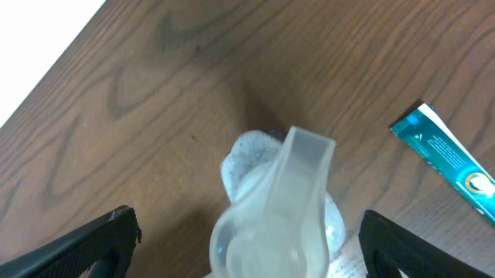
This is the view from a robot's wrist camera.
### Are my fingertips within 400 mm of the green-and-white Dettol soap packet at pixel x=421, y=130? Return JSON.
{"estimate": true}

